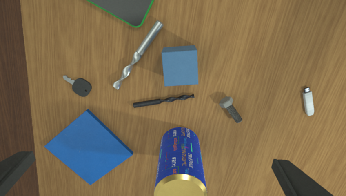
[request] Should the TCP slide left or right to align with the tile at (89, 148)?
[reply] Left, I think.
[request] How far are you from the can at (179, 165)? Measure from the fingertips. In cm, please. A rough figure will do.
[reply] That's about 20 cm.
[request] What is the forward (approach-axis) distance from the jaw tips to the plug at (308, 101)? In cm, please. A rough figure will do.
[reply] 24 cm in the pointing direction.
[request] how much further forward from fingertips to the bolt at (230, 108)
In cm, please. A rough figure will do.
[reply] Approximately 23 cm.
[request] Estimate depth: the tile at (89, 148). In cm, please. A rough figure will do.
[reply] The camera is 38 cm from the tile at (89, 148).
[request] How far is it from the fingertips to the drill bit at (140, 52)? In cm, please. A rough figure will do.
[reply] About 25 cm.
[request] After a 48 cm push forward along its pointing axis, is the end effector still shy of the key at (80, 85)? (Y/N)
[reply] N
